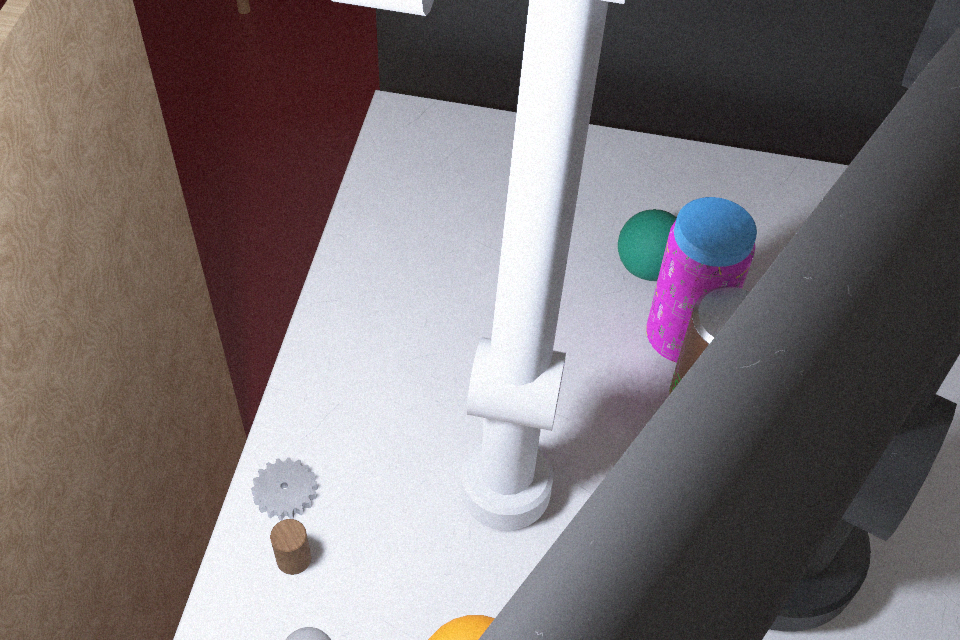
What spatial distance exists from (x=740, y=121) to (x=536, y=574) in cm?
92.5

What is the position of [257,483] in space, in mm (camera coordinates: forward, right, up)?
(933, -181, -133)

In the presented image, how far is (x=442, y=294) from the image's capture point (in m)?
1.066

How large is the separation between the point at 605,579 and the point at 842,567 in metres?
0.562

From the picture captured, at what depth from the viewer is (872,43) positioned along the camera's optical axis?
112.2 centimetres

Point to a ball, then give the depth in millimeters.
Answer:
(645, 242), 1035 millimeters

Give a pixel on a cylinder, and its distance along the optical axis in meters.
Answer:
(290, 546), 0.864 meters

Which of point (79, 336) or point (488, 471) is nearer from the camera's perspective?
point (488, 471)

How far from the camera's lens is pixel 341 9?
2.722 meters

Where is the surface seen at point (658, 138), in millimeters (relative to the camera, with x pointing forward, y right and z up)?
(1197, 186, 189)

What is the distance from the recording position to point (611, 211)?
3.721 ft

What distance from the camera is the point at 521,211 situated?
700 mm

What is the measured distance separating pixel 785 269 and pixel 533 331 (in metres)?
0.312

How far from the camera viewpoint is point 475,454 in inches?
36.46

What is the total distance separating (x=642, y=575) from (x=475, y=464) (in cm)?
54.7

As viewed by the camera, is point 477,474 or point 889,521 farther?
point 477,474

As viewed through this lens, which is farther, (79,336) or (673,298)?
(79,336)

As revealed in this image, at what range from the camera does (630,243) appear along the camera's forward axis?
1.043m

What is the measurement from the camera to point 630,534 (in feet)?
1.273
